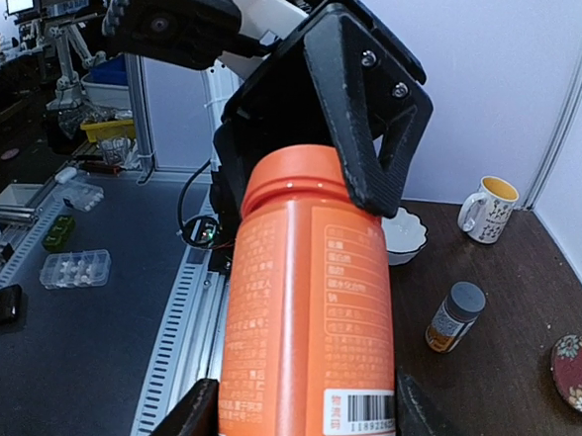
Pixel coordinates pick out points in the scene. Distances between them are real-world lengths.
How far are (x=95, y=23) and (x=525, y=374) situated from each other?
159.8 centimetres

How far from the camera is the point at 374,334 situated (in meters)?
0.080

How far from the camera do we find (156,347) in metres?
0.418

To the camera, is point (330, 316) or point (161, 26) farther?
point (161, 26)

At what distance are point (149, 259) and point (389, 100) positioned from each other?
0.518 meters

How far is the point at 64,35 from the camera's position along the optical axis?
0.895 meters

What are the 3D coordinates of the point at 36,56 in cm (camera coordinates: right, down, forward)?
(-294.7, -184.0, 277.6)

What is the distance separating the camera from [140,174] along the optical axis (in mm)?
745

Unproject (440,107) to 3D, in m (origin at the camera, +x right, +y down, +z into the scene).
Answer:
(0.325, -0.241, 0.653)

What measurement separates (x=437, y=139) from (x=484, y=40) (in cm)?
25.5

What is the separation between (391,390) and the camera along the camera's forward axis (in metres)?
0.078

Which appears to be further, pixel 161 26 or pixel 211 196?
pixel 211 196

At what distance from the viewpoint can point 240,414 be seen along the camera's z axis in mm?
69

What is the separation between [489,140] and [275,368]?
818 mm

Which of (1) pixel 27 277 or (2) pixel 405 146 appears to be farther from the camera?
(1) pixel 27 277

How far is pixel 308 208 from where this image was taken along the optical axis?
9.3 cm

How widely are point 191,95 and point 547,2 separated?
82.1 cm

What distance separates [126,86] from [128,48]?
80.5 centimetres

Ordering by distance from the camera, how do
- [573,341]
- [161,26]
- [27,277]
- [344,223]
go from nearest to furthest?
[344,223] < [161,26] < [573,341] < [27,277]

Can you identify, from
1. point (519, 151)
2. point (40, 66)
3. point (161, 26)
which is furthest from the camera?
point (40, 66)

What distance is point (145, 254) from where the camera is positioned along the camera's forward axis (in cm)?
55.4

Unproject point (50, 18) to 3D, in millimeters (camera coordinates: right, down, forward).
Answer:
(-2694, -2212, 2610)

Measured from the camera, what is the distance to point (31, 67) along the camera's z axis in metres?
2.856
